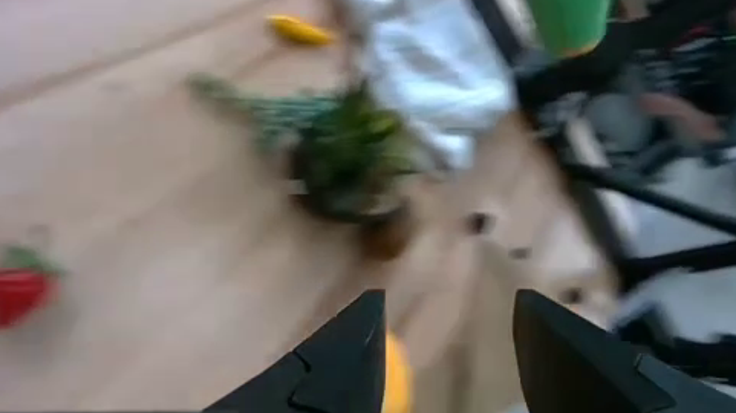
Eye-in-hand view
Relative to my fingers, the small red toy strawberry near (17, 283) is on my left.
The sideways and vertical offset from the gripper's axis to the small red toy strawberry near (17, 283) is 21.3 cm left and 5.6 cm down.
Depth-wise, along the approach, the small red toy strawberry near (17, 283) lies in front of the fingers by 12.8 cm.
